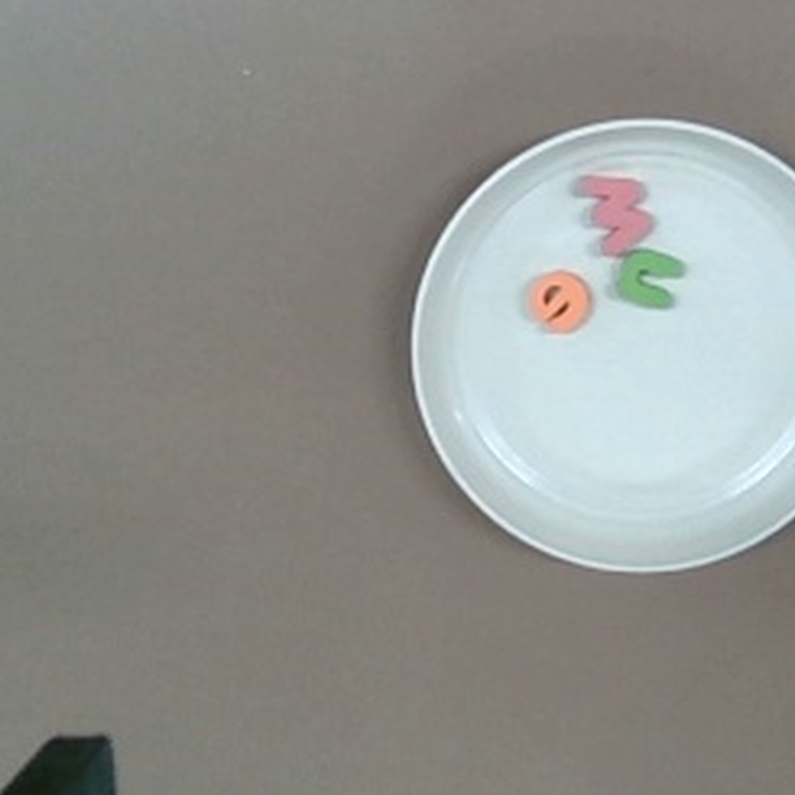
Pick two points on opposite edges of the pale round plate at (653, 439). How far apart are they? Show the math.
Physical span ≈ 19.7 cm
Edges: (644, 121), (644, 569)
Apparent span = 569 - 121 = 448 px
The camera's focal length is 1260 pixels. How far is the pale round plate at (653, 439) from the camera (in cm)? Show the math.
Distance = focal length * physical span / apparent span = 1260 * 19.7 / 448 = 55.4 cm
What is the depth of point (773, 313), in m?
0.55
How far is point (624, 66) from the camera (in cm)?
53.9
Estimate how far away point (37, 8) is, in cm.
53.6
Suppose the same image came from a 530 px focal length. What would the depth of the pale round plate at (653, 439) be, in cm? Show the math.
Distance = focal length * physical span / apparent span = 530 * 19.7 / 448 = 23.3 cm
